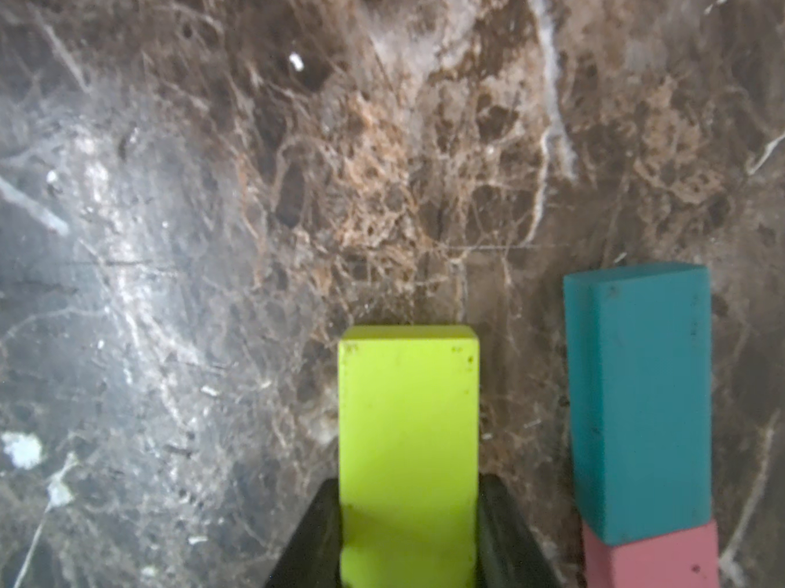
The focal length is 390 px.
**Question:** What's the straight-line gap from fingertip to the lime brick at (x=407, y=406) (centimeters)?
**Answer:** 2.8 cm

